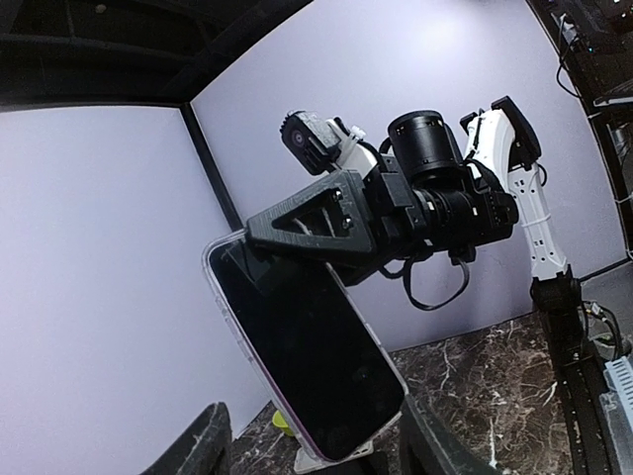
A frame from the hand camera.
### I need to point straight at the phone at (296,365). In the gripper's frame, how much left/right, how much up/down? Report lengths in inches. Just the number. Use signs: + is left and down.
(0.4, 2.1)

